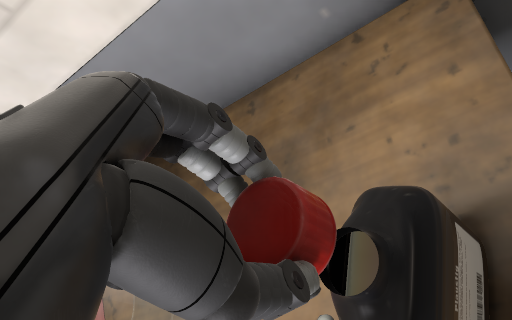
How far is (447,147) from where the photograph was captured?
1.312 feet

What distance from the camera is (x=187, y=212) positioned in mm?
81

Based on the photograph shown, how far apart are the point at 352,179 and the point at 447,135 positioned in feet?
0.356

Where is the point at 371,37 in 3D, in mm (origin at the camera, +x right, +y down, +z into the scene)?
(147, -156, 507)

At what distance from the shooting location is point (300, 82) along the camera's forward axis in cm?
55.6

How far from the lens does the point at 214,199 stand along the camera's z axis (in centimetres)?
58.3

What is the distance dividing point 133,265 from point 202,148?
77 millimetres

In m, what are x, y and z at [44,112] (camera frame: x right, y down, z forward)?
(-0.042, -0.009, 0.078)

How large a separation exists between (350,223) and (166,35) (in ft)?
1.231

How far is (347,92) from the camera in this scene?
500mm

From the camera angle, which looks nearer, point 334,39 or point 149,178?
point 149,178

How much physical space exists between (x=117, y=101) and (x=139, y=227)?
3.4 cm

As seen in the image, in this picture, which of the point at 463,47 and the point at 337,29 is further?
the point at 337,29

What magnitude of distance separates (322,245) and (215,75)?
1.531 ft

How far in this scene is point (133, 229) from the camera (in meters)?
0.074

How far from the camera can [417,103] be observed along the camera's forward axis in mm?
436

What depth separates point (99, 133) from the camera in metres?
0.080

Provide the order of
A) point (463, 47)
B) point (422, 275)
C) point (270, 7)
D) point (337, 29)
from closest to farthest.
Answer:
1. point (422, 275)
2. point (463, 47)
3. point (270, 7)
4. point (337, 29)

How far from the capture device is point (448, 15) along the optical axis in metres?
0.450

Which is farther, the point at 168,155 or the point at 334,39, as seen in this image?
the point at 334,39

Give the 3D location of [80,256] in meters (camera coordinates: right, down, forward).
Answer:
(-0.027, 0.015, 0.061)

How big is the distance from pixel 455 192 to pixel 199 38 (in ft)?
1.151

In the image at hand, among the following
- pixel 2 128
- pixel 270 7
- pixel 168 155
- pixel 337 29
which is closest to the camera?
pixel 2 128
